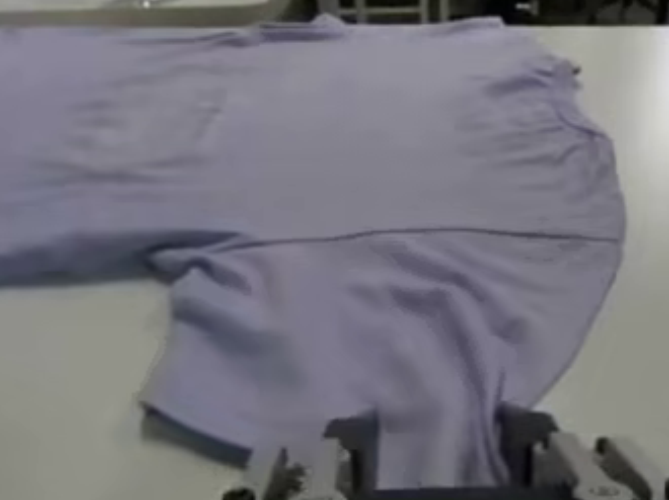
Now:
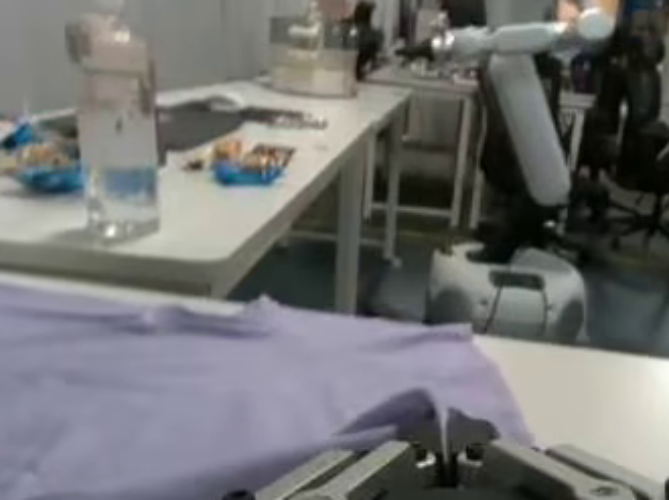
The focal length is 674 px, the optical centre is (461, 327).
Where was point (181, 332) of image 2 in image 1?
[269, 41]
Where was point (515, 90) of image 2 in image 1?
out of view
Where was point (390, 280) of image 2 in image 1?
hidden
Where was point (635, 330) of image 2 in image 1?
hidden
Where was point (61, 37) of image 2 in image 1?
out of view
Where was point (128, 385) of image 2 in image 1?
[248, 75]
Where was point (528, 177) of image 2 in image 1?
out of view
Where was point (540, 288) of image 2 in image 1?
hidden
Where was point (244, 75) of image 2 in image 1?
out of view
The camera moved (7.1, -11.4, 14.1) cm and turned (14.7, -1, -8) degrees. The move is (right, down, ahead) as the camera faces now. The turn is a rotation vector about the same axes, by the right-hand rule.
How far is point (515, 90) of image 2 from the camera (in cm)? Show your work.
Match in image 1: out of view, so can't triangulate
Estimated depth ≈ 205.5 cm
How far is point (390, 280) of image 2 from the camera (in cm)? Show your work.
Match in image 1: hidden, so can't triangulate
Estimated depth ≈ 283.4 cm
